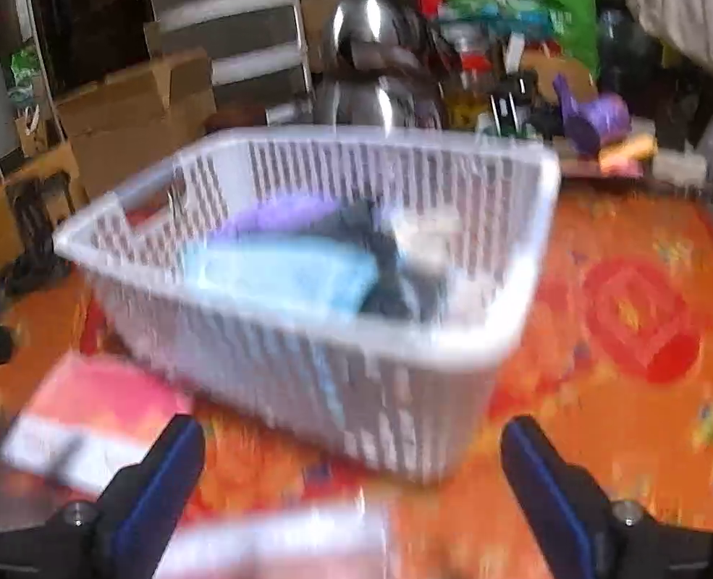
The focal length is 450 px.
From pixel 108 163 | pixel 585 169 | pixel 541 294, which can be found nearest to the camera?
pixel 541 294

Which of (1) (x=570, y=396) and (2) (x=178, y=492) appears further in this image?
(1) (x=570, y=396)

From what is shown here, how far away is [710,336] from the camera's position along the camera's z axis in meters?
0.282

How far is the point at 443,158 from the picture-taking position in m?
0.319

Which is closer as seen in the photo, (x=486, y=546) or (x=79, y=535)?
(x=79, y=535)

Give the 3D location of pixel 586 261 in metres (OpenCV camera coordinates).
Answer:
(0.218, -0.027, 0.382)

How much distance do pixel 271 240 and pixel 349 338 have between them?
13.9 cm

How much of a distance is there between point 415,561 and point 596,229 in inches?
15.08

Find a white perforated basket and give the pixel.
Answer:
(532, 208)

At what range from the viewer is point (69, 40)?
80.5 centimetres

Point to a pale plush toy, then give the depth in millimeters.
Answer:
(431,230), 249 millimeters

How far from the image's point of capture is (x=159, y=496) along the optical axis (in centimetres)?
8.2

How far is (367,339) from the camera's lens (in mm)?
152

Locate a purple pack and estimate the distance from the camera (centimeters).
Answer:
(279, 216), 33.4 centimeters

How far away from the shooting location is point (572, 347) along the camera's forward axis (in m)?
0.299

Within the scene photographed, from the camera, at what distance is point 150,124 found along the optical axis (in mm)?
501

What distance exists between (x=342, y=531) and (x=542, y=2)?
3.597 feet

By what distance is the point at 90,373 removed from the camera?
30.3 cm

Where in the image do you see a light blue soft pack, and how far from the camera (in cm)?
[286, 273], 24.2 cm

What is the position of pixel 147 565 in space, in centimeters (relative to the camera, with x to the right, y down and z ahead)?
(-4.3, 5.6, 7.1)

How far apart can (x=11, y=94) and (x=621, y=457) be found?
2.328 metres
